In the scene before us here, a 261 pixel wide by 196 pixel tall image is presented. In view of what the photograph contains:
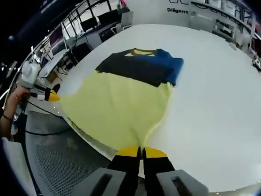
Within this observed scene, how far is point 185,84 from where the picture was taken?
0.812 ft

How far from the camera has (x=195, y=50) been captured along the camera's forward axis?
13.65 inches

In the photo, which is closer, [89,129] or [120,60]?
[89,129]

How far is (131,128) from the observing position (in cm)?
20.7

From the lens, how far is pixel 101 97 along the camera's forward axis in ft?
0.97

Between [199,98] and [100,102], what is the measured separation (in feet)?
0.97

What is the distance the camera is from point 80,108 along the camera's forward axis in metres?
0.28

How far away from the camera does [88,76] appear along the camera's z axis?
15.63 inches

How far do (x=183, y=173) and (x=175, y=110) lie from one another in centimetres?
18.7

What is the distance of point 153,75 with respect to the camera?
0.956ft

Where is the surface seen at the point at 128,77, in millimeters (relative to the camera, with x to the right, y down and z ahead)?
(-7, -71, 317)

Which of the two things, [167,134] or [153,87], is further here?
[153,87]

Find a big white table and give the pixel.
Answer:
(222, 104)

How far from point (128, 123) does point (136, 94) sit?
0.09 m

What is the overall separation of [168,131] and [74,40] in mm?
3164

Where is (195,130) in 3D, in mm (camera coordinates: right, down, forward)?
(150, 74, 170)

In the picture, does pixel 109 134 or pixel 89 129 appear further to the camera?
pixel 89 129

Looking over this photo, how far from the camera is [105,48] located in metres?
0.57
